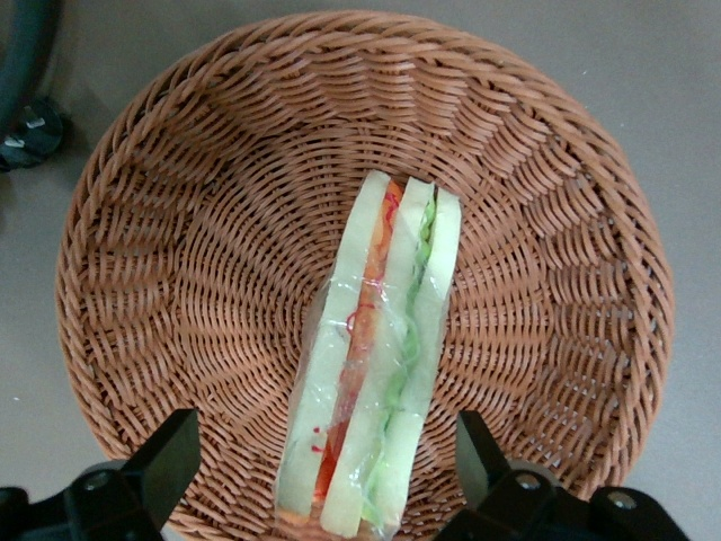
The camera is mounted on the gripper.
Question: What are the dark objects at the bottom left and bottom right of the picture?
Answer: They are the black jaws of the gripper.

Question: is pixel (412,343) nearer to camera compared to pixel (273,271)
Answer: yes

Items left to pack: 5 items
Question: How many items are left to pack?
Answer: There are 5 items left to pack.

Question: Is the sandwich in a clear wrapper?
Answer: Yes, the sandwich is in a clear plastic wrapper.

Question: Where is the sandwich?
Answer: The sandwich is in the wicker basket.

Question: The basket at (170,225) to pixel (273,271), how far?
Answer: approx. 6.2 cm

